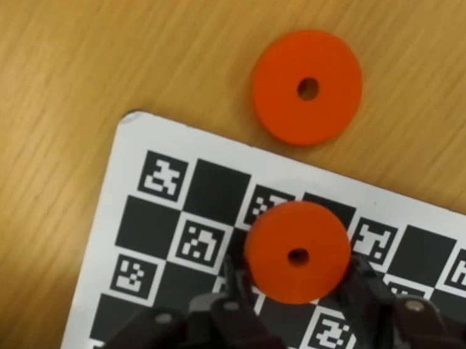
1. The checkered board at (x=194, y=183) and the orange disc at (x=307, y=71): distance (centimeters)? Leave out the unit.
5.3
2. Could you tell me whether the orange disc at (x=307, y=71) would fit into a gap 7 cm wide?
yes
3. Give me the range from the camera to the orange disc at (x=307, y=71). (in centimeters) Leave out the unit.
14.7
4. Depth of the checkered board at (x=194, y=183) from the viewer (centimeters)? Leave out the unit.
16.2
